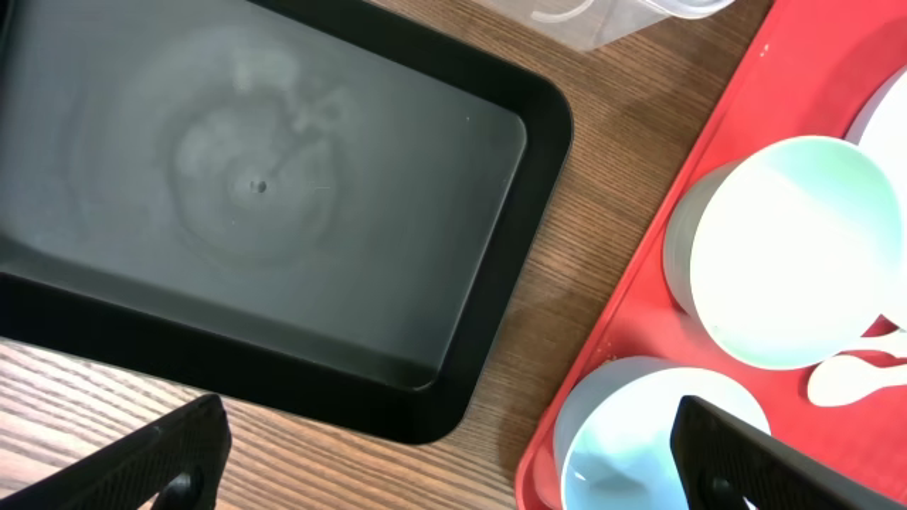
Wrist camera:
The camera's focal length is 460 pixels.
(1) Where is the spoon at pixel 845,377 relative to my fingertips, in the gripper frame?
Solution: Right: 0.252 metres; down: 0.127 metres; forward: 0.158 metres.
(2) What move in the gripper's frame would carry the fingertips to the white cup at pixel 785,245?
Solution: Right: 0.199 metres; down: 0.043 metres; forward: 0.178 metres.
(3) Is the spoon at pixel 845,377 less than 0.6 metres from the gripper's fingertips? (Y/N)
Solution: Y.
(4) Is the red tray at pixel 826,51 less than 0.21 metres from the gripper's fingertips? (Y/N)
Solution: N.
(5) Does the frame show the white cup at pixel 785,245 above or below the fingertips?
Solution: Above.
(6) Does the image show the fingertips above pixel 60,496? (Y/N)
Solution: Y.
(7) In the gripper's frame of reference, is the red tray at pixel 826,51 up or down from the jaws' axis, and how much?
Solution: Up: 0.063 metres.
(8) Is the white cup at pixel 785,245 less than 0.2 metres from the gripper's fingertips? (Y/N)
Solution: N.
